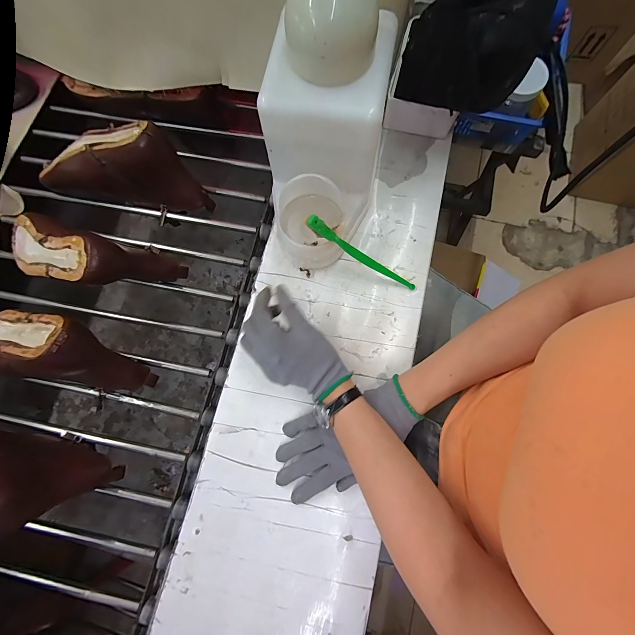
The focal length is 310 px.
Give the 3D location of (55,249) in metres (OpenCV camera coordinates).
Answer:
(-0.346, -0.089, 0.413)

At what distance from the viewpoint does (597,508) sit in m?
0.16

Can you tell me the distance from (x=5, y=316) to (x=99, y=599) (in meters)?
0.38

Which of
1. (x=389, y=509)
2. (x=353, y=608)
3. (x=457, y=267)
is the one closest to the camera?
(x=389, y=509)

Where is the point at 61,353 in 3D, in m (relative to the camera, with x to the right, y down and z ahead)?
(-0.299, 0.042, 0.365)

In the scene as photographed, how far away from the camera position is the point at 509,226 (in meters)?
1.31

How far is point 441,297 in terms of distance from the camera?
493 mm

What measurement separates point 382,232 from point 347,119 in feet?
0.55

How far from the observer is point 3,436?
1.336 ft

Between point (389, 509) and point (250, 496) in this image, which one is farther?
point (250, 496)

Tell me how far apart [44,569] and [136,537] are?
0.16 metres

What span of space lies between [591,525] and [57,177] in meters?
0.71

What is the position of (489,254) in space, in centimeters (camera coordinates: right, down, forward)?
(71.8, -26.3, 130.6)

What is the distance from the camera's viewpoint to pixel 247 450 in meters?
0.39

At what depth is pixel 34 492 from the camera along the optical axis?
1.158ft

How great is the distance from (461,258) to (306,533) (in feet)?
2.96

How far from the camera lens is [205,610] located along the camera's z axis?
34.9 cm

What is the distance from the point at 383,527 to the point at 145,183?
0.54 metres

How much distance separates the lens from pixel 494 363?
12.83 inches

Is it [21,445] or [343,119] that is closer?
[343,119]

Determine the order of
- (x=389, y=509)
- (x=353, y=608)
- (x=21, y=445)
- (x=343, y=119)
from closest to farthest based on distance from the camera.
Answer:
(x=389, y=509), (x=343, y=119), (x=353, y=608), (x=21, y=445)

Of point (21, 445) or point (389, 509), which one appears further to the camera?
point (21, 445)

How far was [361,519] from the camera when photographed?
37.1 cm
